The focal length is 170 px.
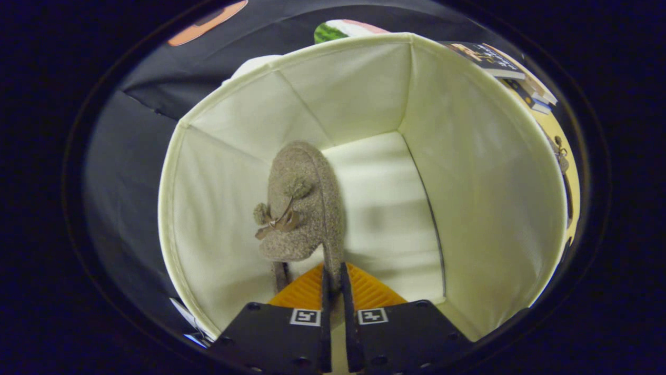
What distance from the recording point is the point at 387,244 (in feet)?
0.575

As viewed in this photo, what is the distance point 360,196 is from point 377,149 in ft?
0.234

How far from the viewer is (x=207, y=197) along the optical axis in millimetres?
113

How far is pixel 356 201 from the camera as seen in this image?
20.0 cm

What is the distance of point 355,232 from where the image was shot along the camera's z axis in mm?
190

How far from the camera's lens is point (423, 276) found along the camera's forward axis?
14.9cm

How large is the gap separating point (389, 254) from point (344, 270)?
0.077m

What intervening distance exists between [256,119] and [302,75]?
0.207ft

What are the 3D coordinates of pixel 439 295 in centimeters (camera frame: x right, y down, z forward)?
(12.8, 15.0, 13.1)

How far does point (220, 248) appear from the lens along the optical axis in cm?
11.0

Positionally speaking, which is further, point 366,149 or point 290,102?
point 366,149

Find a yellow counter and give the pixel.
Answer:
(555, 124)

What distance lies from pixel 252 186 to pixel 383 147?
0.544 ft

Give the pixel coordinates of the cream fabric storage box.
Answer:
(470, 171)

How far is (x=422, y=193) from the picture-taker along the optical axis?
0.578 ft

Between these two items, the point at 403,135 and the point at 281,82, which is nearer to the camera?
the point at 281,82

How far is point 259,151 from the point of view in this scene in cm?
17.9

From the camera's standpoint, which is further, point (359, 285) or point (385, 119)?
point (385, 119)

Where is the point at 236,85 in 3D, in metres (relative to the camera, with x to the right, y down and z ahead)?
(-0.071, -0.086, 0.085)
